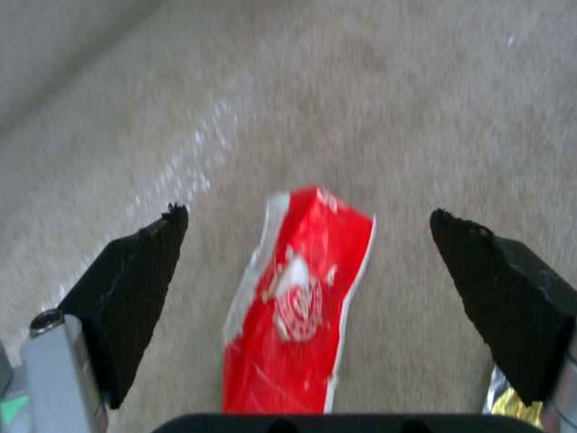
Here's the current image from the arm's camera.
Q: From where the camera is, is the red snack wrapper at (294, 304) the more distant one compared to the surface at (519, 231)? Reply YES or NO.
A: NO
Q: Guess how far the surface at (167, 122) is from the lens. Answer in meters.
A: It's 0.309 m away.
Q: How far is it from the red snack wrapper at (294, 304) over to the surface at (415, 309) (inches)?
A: The distance is about 4.2 in.
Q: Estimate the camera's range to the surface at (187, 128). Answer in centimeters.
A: 30.6 cm.
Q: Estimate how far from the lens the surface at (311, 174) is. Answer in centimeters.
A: 28.7 cm or so.
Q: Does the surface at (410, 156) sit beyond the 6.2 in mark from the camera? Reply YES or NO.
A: YES
